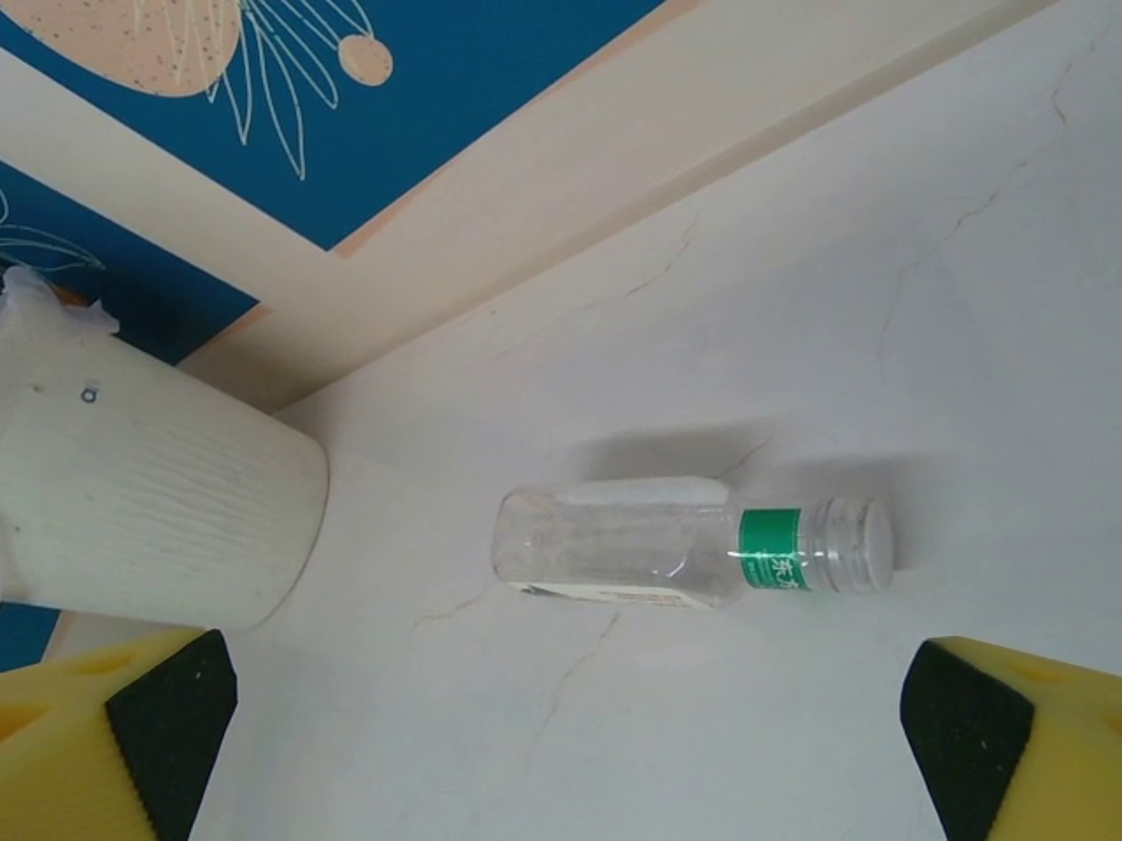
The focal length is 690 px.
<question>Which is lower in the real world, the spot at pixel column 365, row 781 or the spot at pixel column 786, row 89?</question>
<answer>The spot at pixel column 365, row 781</answer>
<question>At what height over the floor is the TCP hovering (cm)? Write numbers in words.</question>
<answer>Twenty-five centimetres</answer>
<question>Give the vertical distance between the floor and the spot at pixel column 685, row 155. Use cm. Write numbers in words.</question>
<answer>Three centimetres</answer>
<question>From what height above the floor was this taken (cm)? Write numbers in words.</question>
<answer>Thirty-two centimetres</answer>
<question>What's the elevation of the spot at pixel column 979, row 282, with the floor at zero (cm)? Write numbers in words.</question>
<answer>Zero centimetres</answer>
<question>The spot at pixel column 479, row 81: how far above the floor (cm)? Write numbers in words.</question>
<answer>Sixteen centimetres</answer>
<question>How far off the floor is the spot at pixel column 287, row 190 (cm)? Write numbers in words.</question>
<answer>Nineteen centimetres</answer>
